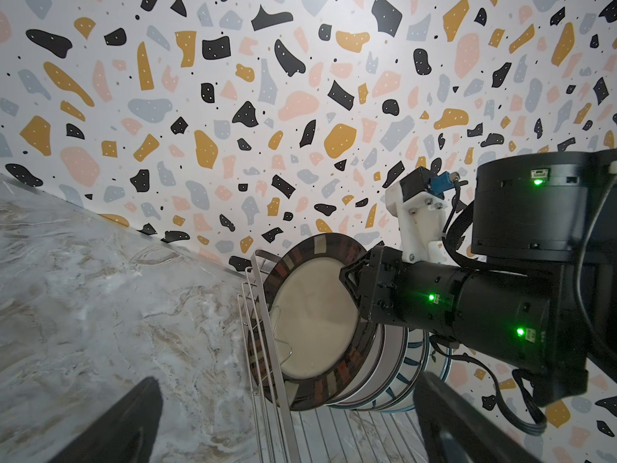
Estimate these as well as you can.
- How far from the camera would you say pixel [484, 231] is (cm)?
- 17.8cm
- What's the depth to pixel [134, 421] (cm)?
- 7.1cm
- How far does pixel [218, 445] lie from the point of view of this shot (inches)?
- 10.7in
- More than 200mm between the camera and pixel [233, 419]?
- yes
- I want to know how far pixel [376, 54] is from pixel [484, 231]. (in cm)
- 40.6cm
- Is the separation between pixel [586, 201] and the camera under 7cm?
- no
